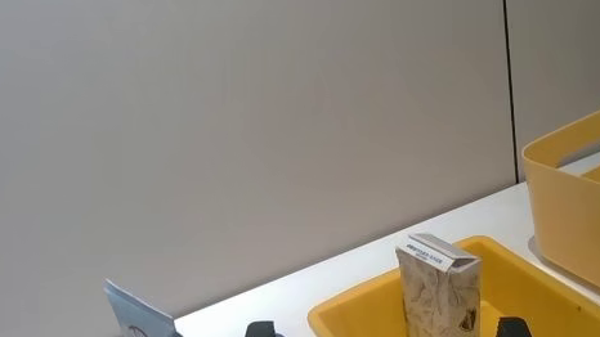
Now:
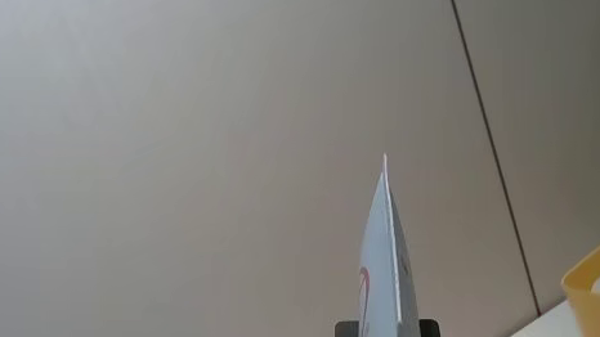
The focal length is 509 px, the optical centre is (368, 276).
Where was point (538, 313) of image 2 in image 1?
[517, 180]
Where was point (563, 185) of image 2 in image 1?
[576, 45]
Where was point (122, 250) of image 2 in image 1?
[75, 48]
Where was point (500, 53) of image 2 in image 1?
out of view
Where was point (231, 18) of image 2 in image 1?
out of view
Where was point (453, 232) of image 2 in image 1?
[440, 80]
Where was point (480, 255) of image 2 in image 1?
[466, 110]
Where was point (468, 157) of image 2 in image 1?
out of view
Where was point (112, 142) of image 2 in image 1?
out of view
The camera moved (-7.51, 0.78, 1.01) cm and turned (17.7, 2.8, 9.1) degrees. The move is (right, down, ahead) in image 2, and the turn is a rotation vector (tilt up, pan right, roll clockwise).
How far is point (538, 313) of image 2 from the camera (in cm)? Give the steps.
Match in image 1: (517, 180)
Lens distortion: small
With the camera's turn undone = (517, 180) rotated by (-17.7, -2.8, -9.1) degrees = (484, 318)
Parallax in x = 484 − 538 = -54 px
Pixels from centre = 484 − 368 = 116 px
Depth = (focal length × move right − pixels from centre × move ahead) / parallax = (509 × (-7.51) − 116 × 1.01) / (-54) = (-3822.59 − 117.16) / (-54) = -3939.75 / (-54) = 73.0 cm
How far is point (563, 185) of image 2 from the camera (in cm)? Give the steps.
Match in image 1: (576, 45)
Lens distortion: small
With the camera's turn undone = (576, 45) rotated by (-17.7, -2.8, -9.1) degrees = (507, 194)
Parallax in x = 507 − 563 = -56 px
Pixels from centre = 507 − 368 = 139 px
Depth = (focal length × move right − pixels from centre × move ahead) / parallax = (509 × (-7.51) − 139 × 1.01) / (-56) = (-3822.59 − 140.39) / (-56) = -3962.98 / (-56) = 70.8 cm
